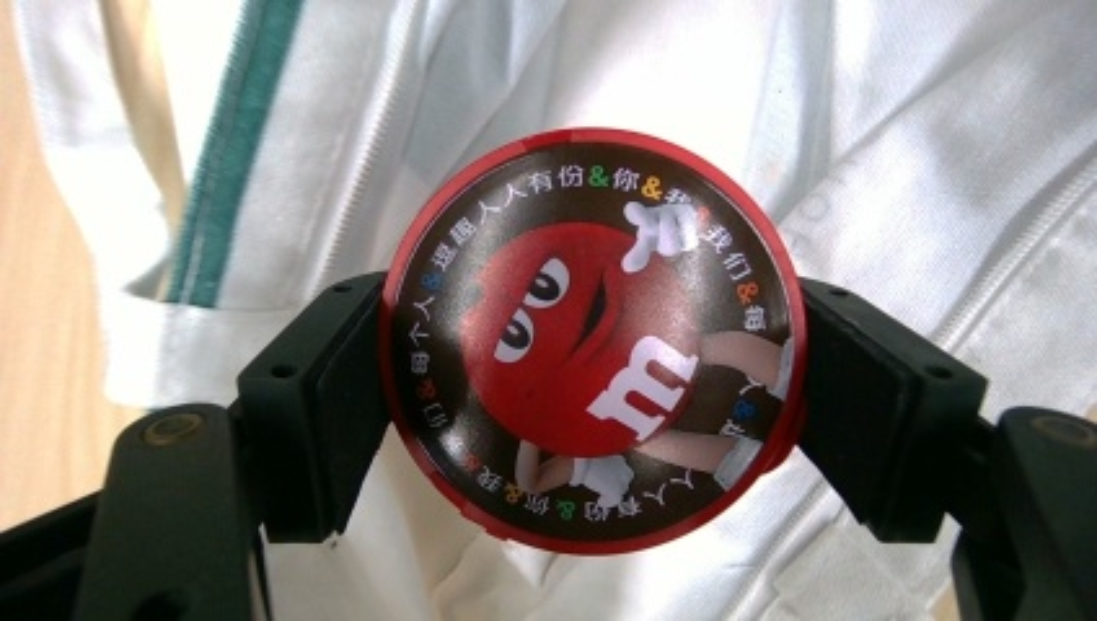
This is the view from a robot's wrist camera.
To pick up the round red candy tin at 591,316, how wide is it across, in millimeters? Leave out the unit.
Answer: 59
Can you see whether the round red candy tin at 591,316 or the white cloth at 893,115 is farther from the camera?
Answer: white cloth
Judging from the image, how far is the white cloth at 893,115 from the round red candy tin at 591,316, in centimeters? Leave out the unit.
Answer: 13.4
